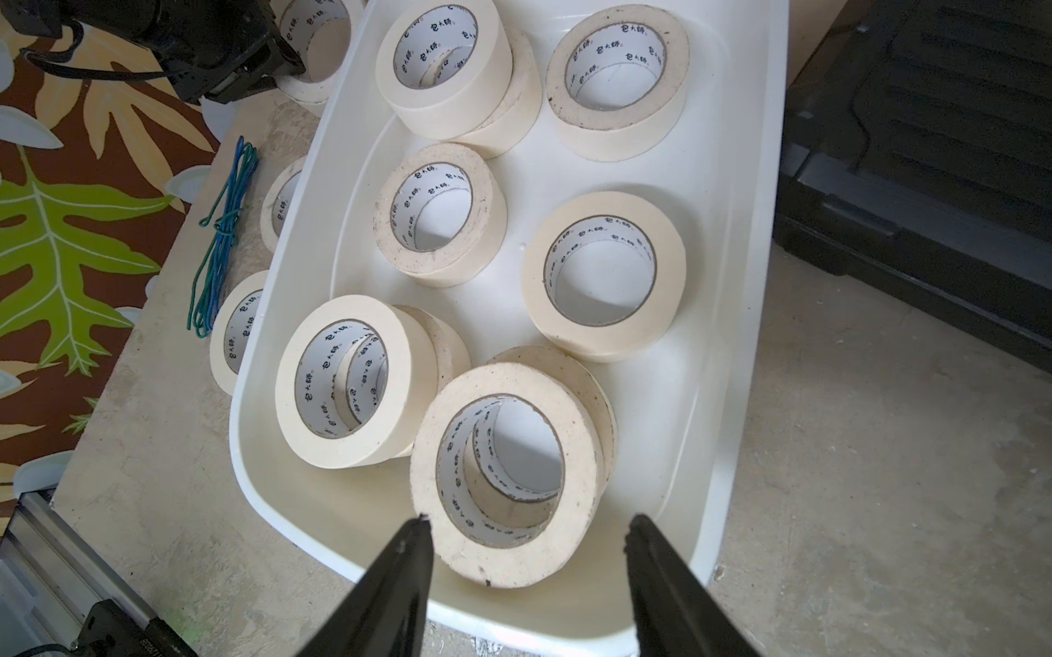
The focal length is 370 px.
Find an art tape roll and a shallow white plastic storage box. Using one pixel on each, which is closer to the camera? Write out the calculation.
Art tape roll: at (611, 126), depth ≈ 28.8 cm
Shallow white plastic storage box: at (677, 391), depth ≈ 26.0 cm
Comparison: 26.0 < 28.8
Closer to the camera: shallow white plastic storage box
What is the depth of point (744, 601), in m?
0.232
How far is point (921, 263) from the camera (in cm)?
19.8
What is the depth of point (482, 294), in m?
0.330
